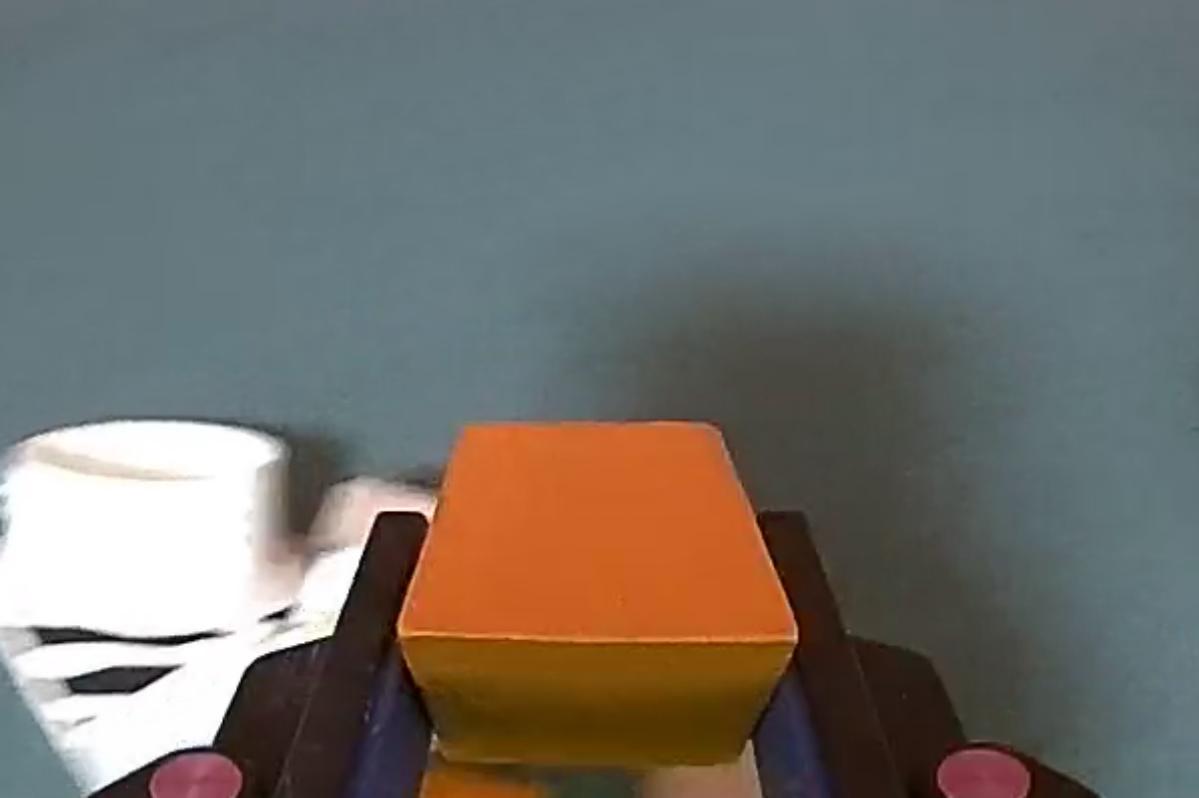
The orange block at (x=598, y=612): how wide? 3.0 centimeters
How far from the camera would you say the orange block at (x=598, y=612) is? 9.3 centimeters
